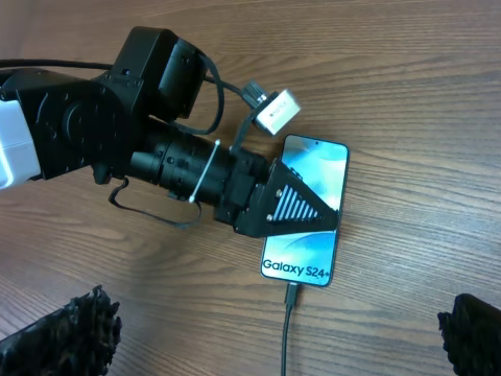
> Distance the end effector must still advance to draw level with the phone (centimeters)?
22.2 centimeters.
